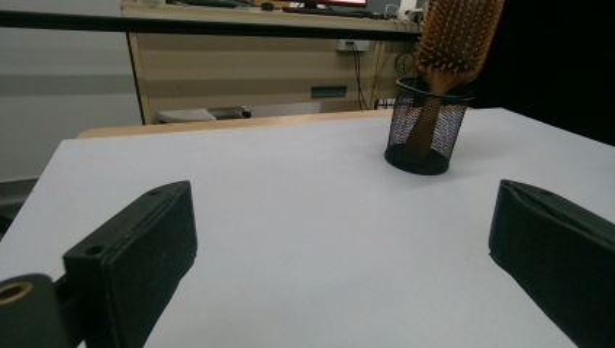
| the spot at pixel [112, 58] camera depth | 119 cm |
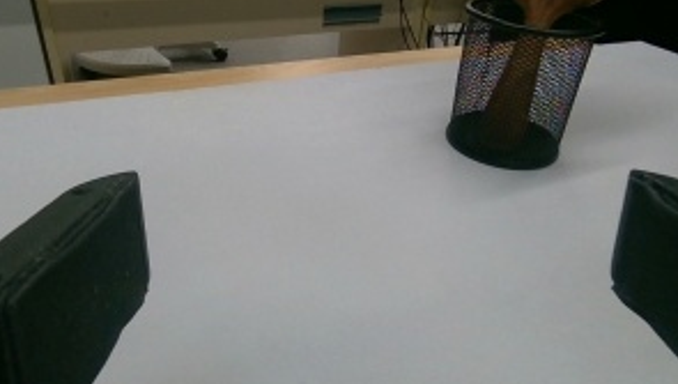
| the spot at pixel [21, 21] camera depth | 117 cm |
